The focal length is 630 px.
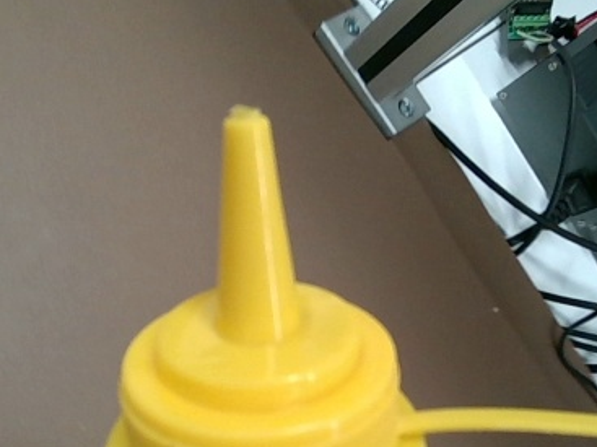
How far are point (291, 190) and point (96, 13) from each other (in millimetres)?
132

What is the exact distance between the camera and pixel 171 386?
80 millimetres

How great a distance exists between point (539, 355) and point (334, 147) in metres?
0.194

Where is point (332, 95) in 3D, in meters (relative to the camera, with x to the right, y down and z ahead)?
(0.021, -0.076, 0.387)

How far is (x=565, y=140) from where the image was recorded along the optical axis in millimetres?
405

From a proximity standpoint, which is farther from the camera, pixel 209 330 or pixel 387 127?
pixel 387 127

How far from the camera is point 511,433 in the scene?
37.5 cm

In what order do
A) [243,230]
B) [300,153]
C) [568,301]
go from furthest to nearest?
[568,301], [300,153], [243,230]

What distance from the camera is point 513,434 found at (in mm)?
375

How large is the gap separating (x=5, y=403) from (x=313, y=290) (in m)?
0.214

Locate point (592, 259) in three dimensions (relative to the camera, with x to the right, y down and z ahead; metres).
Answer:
(0.223, 0.027, 0.465)

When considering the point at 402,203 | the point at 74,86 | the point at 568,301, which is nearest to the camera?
the point at 74,86

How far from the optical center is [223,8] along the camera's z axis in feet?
1.211

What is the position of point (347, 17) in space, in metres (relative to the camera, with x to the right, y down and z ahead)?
(0.030, -0.125, 0.398)

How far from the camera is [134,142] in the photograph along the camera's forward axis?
319 mm

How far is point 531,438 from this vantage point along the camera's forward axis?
381mm

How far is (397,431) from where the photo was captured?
3.52 inches

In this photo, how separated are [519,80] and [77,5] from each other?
28.6cm

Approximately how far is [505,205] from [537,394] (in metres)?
0.130

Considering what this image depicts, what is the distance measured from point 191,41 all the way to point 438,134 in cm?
16.7

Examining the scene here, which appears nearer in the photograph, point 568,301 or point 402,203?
point 402,203

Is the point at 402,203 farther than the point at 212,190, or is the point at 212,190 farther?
the point at 402,203

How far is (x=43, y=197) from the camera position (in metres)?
0.290
